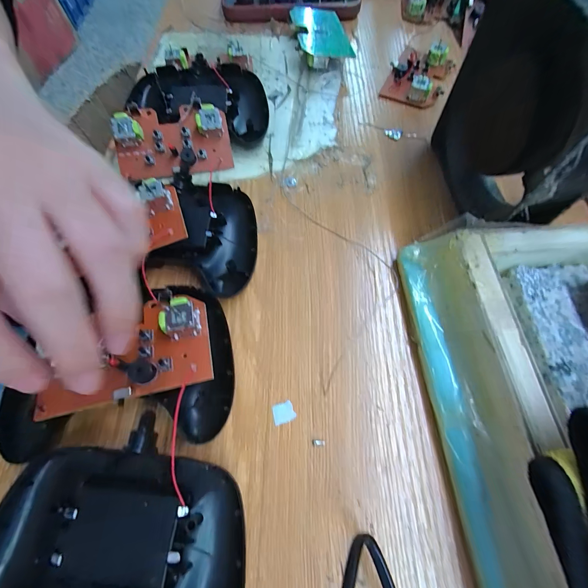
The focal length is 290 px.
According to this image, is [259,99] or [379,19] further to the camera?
[379,19]

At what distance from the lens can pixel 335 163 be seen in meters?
0.25

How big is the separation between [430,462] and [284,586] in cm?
9.7

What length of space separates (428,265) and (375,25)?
41.0 cm

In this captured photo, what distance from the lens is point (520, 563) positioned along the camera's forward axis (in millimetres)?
129

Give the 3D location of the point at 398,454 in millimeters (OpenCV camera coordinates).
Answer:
(59, 91, 162)

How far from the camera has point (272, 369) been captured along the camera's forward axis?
181 millimetres

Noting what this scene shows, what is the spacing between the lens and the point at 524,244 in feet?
0.56

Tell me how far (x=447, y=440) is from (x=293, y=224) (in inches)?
6.86

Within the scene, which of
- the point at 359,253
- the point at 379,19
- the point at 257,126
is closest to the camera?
the point at 359,253

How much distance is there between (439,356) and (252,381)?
114 mm

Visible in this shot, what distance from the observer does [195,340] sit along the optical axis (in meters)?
0.17

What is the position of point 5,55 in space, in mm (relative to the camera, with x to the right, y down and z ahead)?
(-134, -110, 132)

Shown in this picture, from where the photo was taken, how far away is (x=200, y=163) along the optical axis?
0.803 feet

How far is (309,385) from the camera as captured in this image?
6.97 inches

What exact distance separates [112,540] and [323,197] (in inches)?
9.83

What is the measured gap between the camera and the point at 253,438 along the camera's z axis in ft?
0.54

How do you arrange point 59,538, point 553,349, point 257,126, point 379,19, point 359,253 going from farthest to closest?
point 379,19
point 257,126
point 359,253
point 553,349
point 59,538

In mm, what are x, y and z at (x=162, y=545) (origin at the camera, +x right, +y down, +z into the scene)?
(-62, 118, 135)

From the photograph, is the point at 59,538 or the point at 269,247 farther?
the point at 269,247

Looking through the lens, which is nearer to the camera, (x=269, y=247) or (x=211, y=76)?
(x=269, y=247)

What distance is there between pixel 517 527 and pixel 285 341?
0.477 ft

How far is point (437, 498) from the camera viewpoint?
154mm
